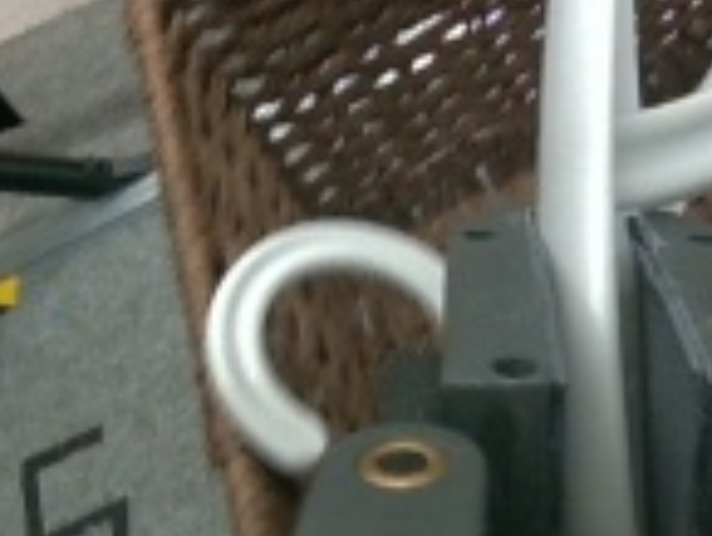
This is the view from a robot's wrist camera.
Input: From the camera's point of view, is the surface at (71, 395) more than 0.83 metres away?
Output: yep
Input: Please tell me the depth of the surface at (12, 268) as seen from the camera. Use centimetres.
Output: 138.1 centimetres
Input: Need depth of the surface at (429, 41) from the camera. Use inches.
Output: 12.6 inches
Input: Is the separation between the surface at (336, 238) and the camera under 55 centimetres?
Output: yep
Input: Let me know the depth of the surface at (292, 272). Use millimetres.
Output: 228 millimetres
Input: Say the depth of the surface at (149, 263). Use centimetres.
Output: 131.7 centimetres
